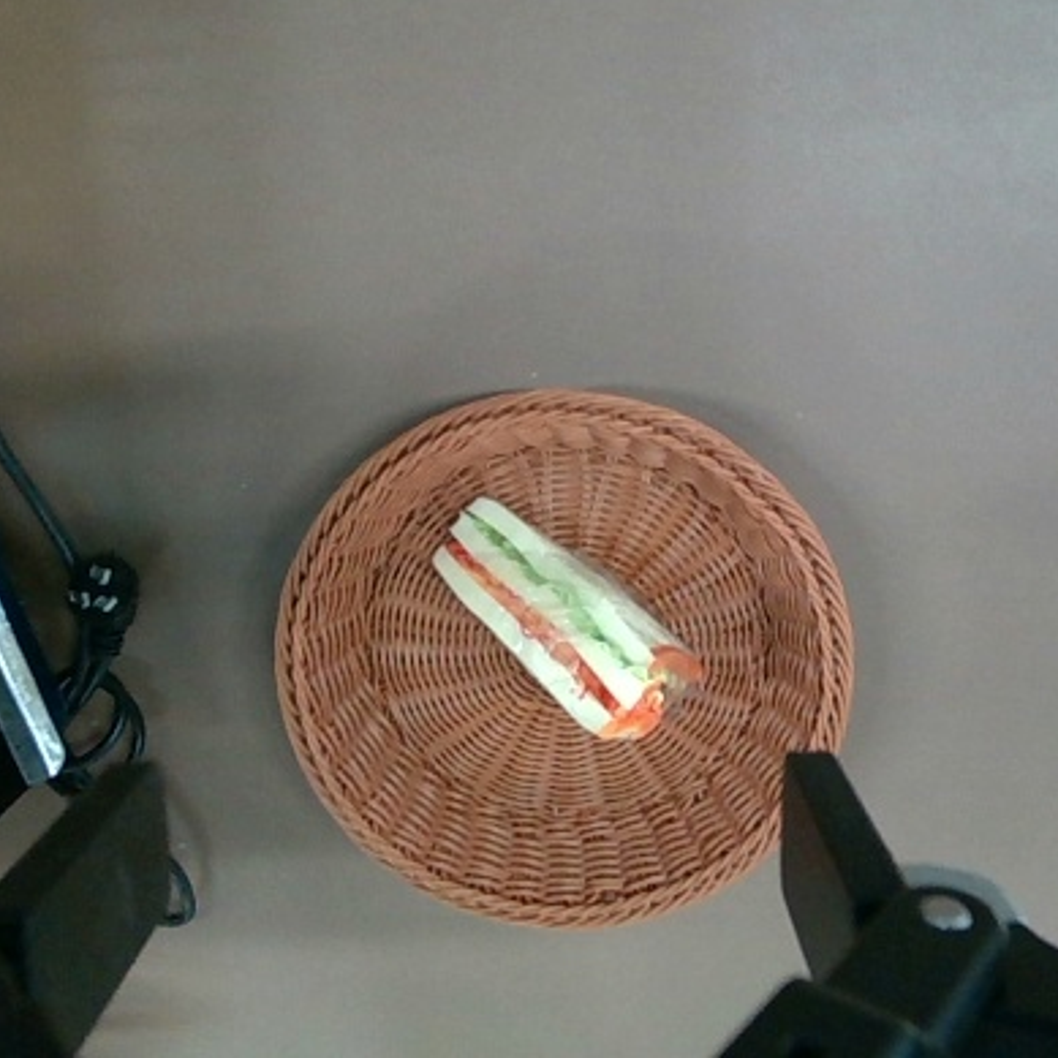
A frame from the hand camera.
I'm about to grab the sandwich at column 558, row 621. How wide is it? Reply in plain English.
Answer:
The sandwich at column 558, row 621 is approximately 5 centimeters in width.
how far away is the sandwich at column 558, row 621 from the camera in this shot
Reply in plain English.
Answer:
Looking through the camera, the sandwich at column 558, row 621 is about 48 centimeters away.
